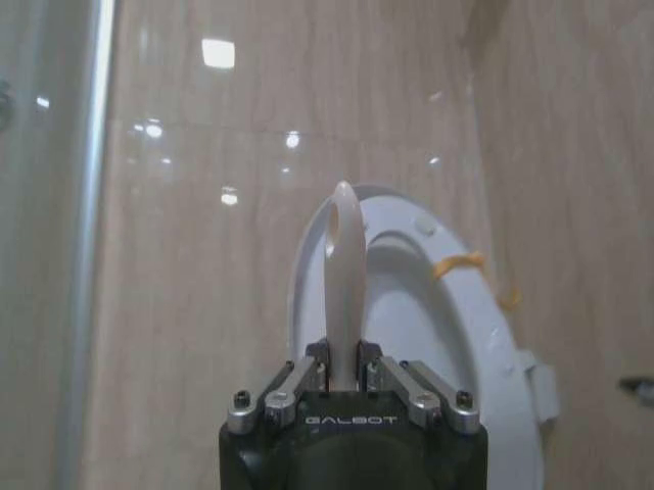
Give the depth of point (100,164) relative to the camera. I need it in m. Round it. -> 0.79 m.
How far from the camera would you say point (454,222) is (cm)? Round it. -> 101 cm.
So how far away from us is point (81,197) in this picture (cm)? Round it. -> 73 cm.
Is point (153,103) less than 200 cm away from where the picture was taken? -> Yep.
